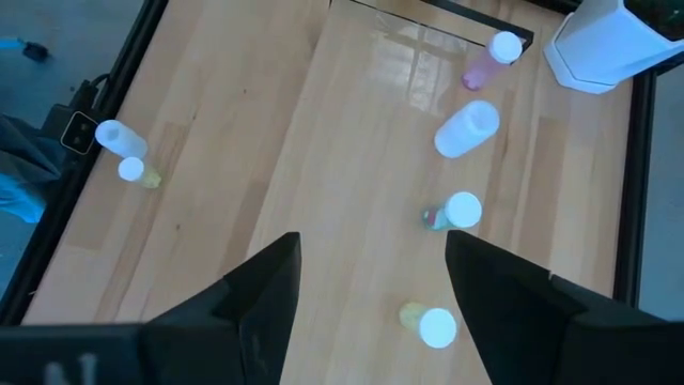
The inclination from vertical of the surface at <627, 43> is 5°.
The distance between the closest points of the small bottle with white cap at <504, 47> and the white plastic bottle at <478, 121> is 44 mm.
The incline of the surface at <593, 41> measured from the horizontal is 81°.
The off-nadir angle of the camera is 13°.
